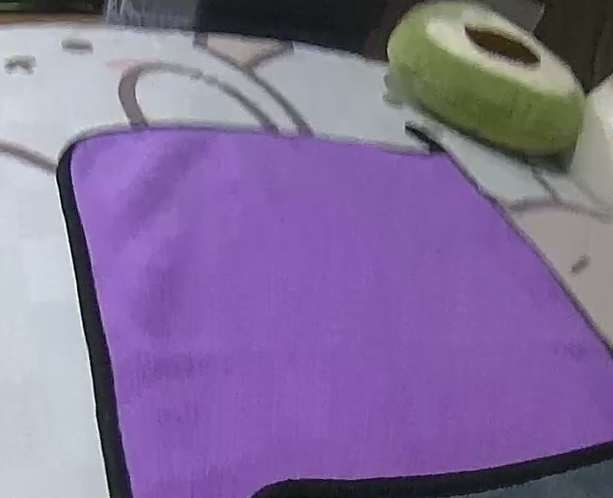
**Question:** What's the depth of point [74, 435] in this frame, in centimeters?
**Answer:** ~20.7 cm

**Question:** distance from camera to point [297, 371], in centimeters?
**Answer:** ~25.7 cm

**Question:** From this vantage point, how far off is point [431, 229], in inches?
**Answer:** ~15.3 in

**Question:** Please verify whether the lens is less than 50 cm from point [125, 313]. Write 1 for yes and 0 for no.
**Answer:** 1

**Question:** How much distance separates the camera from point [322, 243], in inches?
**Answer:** ~13.2 in

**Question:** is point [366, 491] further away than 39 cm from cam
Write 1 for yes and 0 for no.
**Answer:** 0

